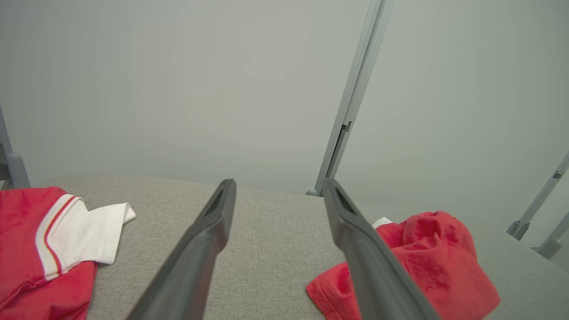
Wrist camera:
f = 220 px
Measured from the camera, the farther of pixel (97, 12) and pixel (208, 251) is pixel (97, 12).
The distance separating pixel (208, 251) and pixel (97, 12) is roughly 70cm.
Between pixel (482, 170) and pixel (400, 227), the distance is 83cm.
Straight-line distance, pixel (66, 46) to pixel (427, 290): 84cm.
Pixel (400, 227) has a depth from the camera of 28cm.
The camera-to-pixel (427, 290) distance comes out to 20cm.
